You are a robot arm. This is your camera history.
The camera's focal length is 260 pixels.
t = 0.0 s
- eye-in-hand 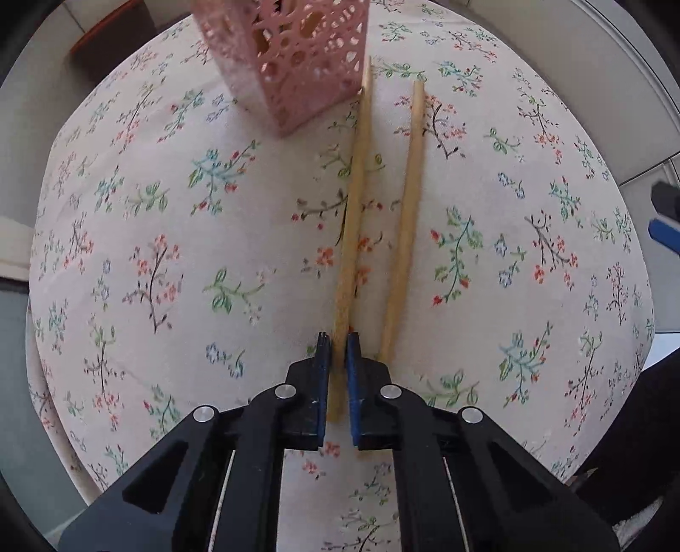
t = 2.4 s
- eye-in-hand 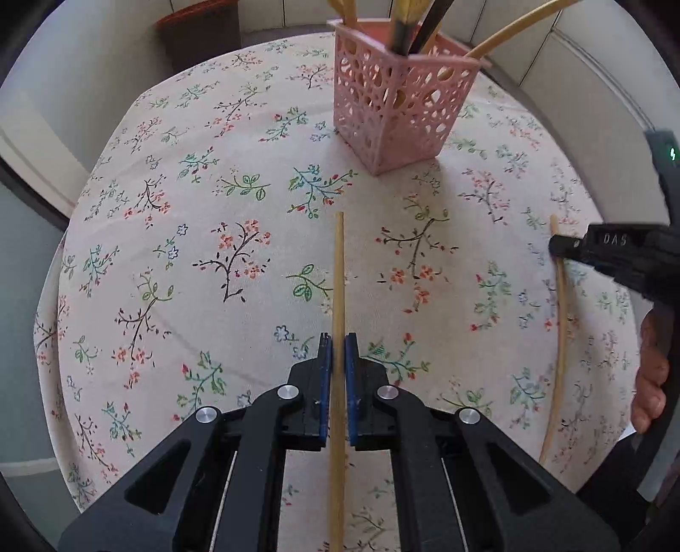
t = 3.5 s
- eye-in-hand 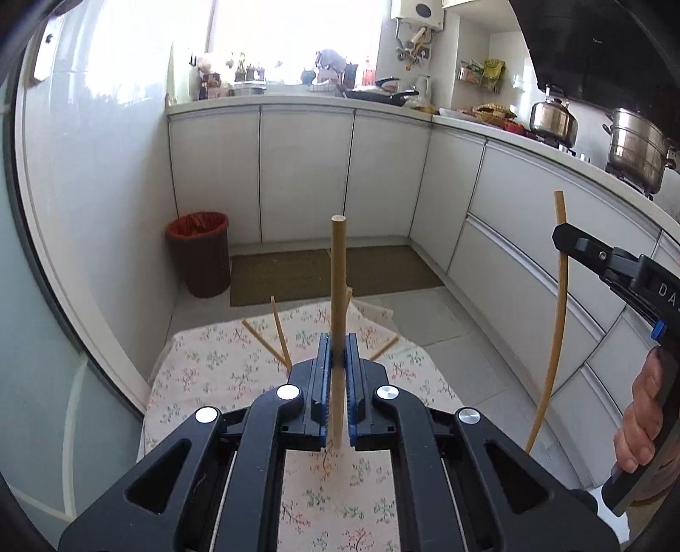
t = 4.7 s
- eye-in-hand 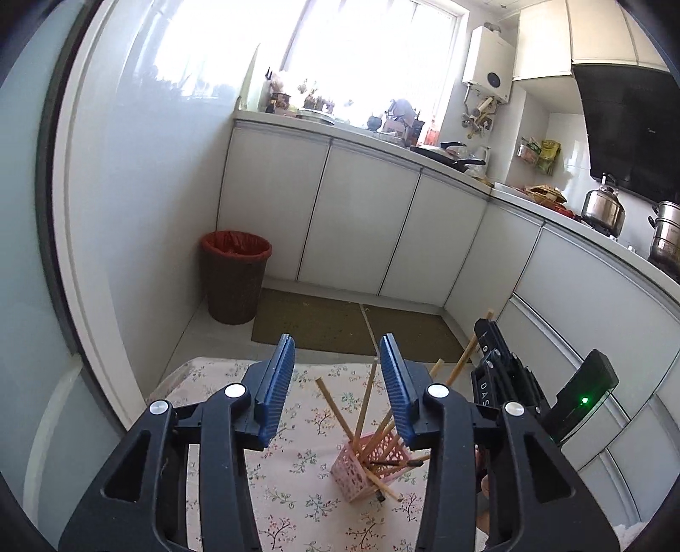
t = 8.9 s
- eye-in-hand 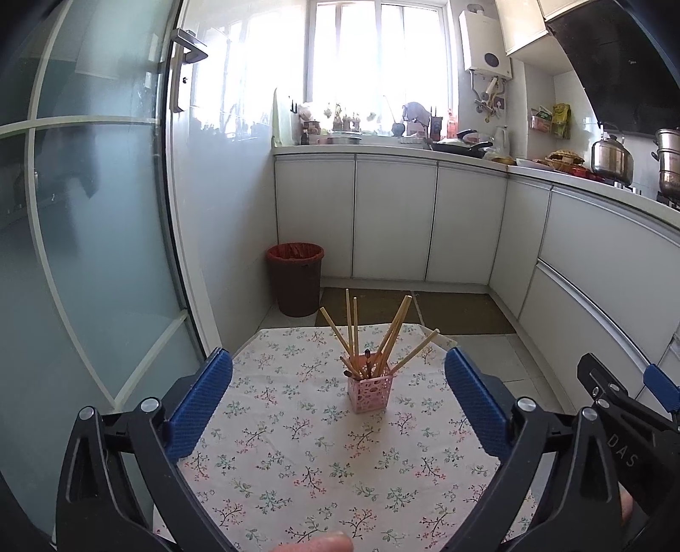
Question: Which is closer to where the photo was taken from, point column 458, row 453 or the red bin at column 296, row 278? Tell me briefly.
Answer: Point column 458, row 453.

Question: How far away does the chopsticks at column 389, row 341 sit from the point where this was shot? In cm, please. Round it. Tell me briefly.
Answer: Maybe 48 cm.

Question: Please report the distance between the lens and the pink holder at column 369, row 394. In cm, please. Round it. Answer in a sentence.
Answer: The pink holder at column 369, row 394 sits about 46 cm away.

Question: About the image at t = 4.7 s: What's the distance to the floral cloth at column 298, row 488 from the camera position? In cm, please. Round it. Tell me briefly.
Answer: Depth: 29 cm.

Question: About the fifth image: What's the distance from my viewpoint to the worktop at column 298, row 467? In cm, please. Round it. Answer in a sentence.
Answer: It's roughly 36 cm from the lens.

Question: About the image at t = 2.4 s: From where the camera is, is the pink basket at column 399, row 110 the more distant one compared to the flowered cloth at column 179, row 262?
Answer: no

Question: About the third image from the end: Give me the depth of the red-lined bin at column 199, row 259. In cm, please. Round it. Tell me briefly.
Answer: Depth: 90 cm.

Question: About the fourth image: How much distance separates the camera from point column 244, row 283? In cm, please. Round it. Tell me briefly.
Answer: 88 cm, roughly.

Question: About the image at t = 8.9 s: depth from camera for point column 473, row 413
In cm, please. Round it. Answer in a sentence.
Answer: I'd say 7 cm.

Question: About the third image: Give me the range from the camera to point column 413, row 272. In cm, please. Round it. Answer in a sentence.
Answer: It's 132 cm away.

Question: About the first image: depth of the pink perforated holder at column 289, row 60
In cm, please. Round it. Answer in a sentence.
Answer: I'd estimate 9 cm.

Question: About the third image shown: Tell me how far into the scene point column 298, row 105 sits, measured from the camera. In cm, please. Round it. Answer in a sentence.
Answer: The camera is 91 cm from point column 298, row 105.

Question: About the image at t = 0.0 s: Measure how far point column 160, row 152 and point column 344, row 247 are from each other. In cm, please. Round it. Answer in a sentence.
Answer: My estimate is 15 cm.

